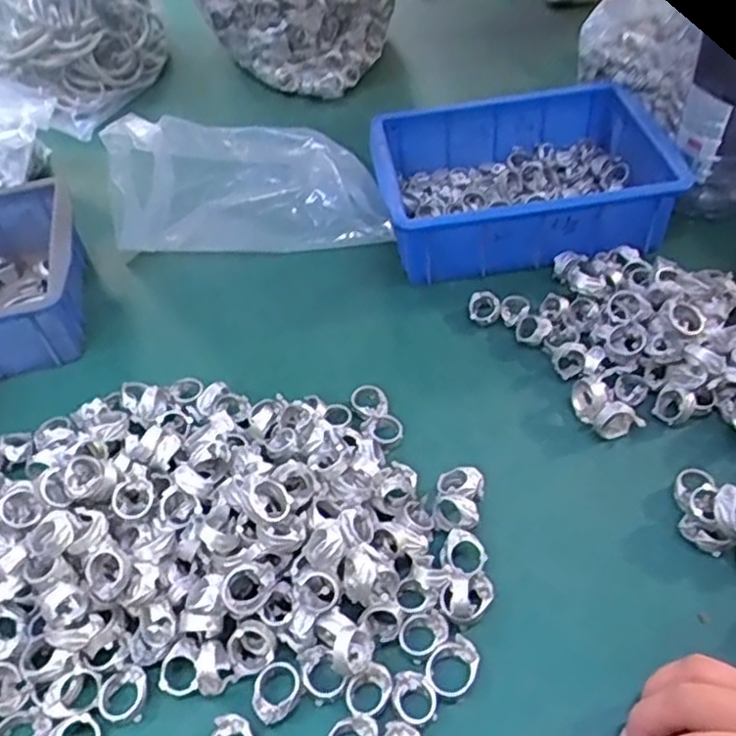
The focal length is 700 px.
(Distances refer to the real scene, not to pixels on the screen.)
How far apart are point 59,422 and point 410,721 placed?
0.33m

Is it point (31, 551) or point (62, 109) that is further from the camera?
point (62, 109)

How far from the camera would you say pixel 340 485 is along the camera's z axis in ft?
1.42

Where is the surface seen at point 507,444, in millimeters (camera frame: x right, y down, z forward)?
(98, 54, 491)

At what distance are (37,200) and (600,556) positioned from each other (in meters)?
0.56

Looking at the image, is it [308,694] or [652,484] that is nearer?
[308,694]

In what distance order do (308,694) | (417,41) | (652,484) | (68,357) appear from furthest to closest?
(417,41) → (68,357) → (652,484) → (308,694)

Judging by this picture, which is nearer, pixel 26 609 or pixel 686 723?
pixel 686 723

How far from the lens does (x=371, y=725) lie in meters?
0.36

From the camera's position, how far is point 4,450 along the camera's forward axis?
19.84 inches

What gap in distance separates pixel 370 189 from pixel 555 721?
0.46 m

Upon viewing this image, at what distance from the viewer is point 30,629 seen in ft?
1.32

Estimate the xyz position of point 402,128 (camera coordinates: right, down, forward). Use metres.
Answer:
(0.033, -0.226, 0.662)

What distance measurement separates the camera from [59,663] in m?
0.39

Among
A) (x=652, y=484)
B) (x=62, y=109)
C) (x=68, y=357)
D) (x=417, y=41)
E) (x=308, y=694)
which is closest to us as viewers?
(x=308, y=694)

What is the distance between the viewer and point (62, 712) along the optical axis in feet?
1.25

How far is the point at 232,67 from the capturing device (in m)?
0.86

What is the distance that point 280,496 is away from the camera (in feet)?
1.38

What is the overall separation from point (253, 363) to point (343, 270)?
4.87 inches

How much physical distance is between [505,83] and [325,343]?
464mm

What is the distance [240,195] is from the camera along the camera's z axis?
73.1 cm

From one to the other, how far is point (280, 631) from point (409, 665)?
0.08 metres

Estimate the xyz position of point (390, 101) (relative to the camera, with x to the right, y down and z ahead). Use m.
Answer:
(0.025, -0.308, 0.806)
